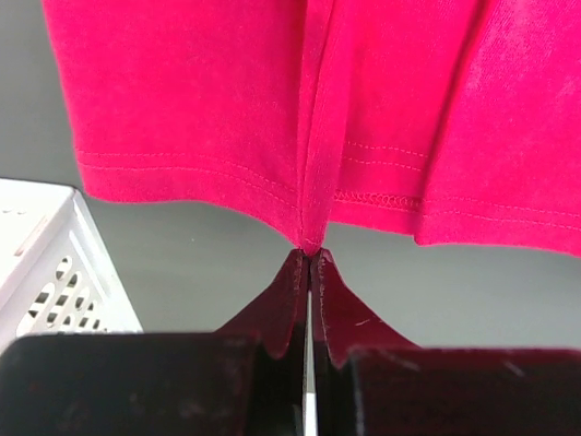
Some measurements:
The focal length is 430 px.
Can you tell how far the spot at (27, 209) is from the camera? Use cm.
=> About 18.2 centimeters.
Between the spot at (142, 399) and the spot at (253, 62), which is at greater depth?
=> The spot at (253, 62) is farther.
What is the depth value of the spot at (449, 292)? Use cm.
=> About 20.5 centimeters.
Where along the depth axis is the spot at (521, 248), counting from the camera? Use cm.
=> The camera is 17.7 centimeters from the spot at (521, 248).
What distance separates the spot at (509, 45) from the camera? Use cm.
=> 11.4 centimeters or so.
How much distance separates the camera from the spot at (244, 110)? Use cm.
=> Roughly 14.4 centimeters.
